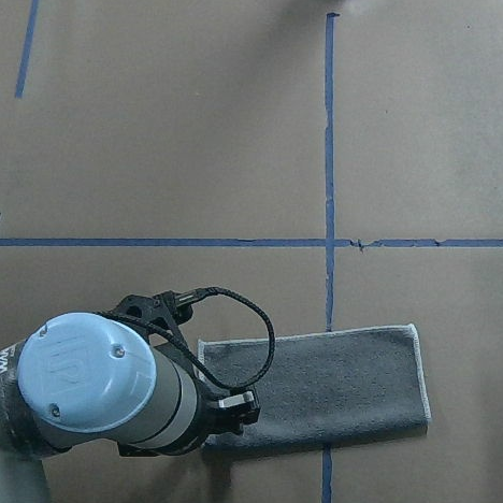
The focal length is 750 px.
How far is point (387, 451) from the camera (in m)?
0.808
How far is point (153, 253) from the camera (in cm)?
89.2
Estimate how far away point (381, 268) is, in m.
0.888
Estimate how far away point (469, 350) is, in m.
0.850
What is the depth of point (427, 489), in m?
0.796
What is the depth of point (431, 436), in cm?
81.6
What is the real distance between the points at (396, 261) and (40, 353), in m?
0.492
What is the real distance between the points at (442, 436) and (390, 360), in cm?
10.1
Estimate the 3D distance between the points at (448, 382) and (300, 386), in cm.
16.5
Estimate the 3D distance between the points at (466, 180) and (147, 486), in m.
0.521
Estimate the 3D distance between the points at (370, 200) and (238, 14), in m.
0.340
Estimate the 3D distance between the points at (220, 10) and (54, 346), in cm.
70.6
